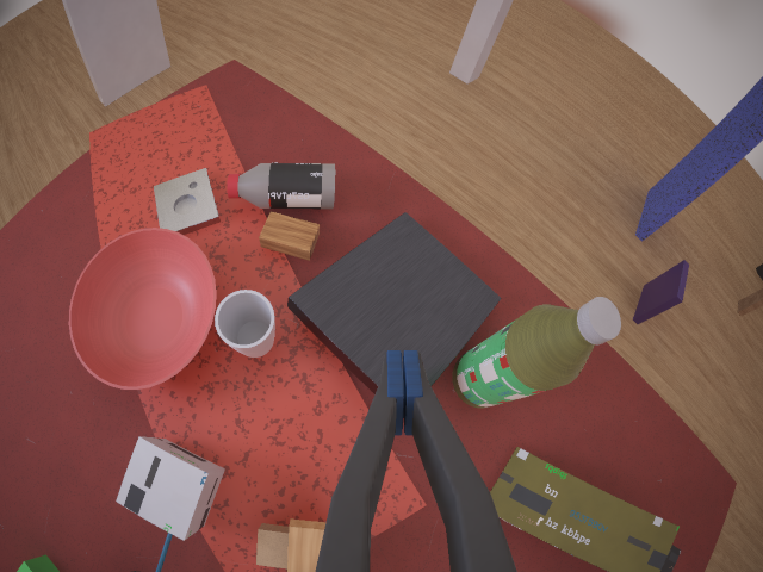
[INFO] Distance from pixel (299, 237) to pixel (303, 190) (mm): 55 mm
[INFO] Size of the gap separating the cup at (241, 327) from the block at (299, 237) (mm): 81 mm
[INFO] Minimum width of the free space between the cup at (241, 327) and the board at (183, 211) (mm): 131 mm
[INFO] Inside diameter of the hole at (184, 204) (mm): 31 mm
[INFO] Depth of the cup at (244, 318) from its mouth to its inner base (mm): 63 mm
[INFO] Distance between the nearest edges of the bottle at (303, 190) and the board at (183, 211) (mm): 20 mm
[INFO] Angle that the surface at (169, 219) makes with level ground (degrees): 1°
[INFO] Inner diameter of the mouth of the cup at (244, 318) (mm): 49 mm
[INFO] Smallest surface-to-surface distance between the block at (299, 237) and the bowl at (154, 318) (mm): 69 mm
